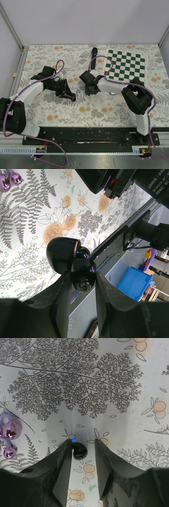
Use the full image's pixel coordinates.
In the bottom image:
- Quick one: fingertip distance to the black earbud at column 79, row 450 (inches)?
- Roughly 0.5 in
